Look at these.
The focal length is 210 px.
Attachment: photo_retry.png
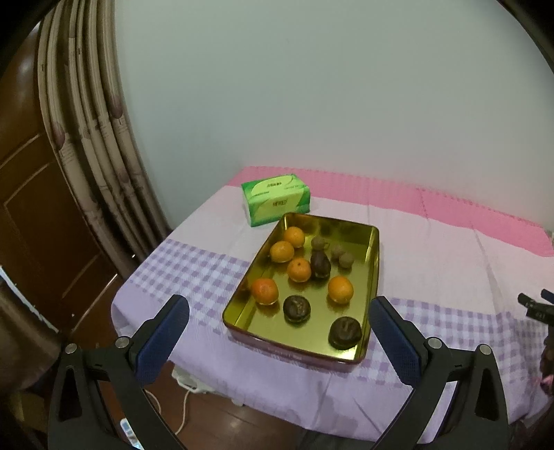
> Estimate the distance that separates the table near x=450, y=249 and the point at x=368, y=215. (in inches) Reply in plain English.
That's roughly 8.0 inches.
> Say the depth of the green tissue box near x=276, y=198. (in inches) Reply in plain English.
16.6 inches, roughly.
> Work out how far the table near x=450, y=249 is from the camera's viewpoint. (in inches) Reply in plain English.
13.3 inches, roughly.
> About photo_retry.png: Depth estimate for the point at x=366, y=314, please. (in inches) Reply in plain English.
Estimated at 10.7 inches.
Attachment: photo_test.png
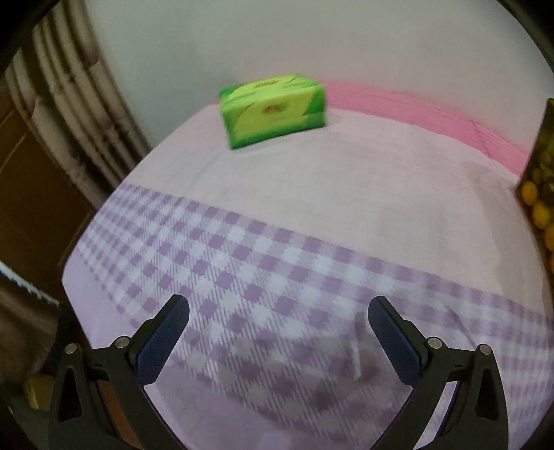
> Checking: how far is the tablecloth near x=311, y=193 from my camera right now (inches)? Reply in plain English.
It's about 7.6 inches away.
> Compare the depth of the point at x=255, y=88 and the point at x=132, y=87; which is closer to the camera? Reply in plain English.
The point at x=255, y=88 is the nearer one.
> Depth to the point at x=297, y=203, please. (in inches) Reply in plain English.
Maybe 7.5 inches.
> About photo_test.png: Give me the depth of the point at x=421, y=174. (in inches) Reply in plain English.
That's 7.4 inches.
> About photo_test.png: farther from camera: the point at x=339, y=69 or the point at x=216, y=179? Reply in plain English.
It's the point at x=339, y=69.
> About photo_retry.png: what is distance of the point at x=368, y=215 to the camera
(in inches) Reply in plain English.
Its depth is about 17.5 inches.
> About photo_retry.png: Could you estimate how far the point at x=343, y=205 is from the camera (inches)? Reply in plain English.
Depth: 19.0 inches.
